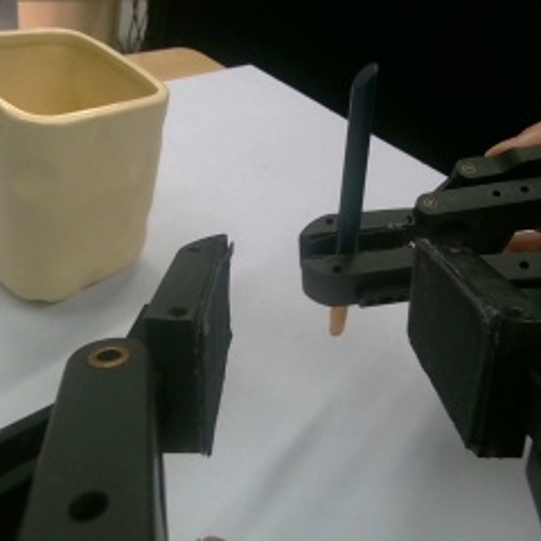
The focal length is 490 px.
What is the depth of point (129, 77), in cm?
24.7
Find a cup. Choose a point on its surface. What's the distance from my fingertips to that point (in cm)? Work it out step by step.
Where the fingertips would meet: at (316, 279), depth ≈ 11.2 cm
Cup: at (61, 183), depth ≈ 20.8 cm
Ahead = object depth − fingertip depth = 20.8 − 11.2 = 9.6 cm
Right of the fingertips ≈ -10.0 cm
Down from the fingertips ≈ -3.9 cm
Straight-line distance = √(ahead² + right² + down²) = √(9.6² + (-10.0)² + (-3.9)²) = 14.4 cm
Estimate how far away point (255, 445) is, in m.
0.238
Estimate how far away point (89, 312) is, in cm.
26.6
